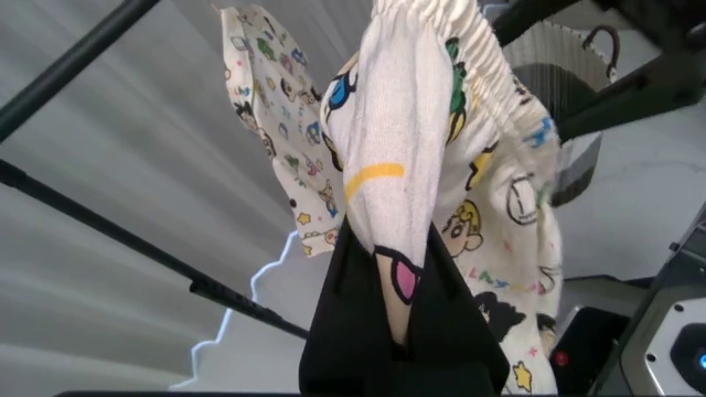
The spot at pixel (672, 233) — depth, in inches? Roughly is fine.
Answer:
40 inches
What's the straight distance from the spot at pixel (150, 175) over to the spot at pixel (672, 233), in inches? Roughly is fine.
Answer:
62 inches
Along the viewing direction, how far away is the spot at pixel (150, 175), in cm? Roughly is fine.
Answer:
112 centimetres
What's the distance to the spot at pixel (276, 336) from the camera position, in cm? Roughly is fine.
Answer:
138 centimetres
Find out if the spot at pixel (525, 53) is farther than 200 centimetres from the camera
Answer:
no
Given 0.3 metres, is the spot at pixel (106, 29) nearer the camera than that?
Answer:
no
